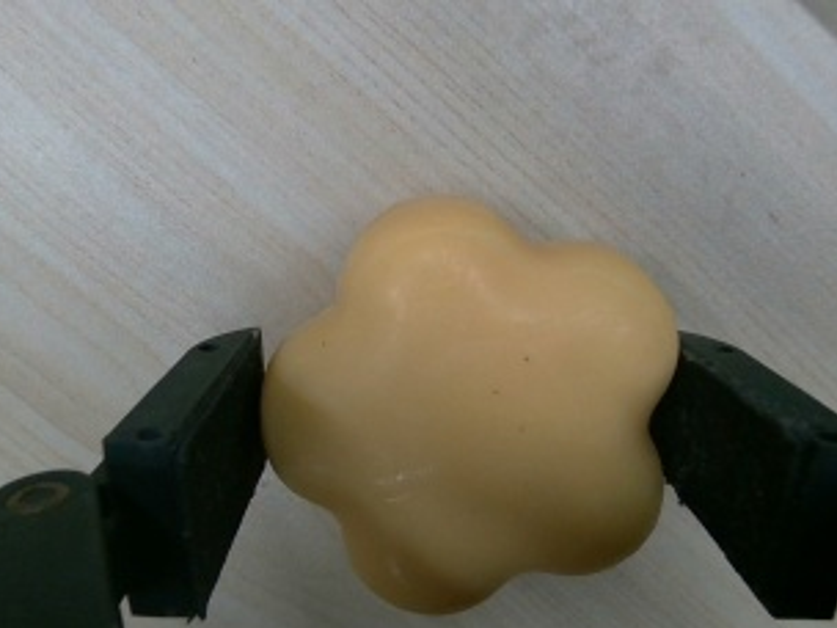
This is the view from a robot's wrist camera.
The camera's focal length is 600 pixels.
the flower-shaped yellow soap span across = 5.2 cm.
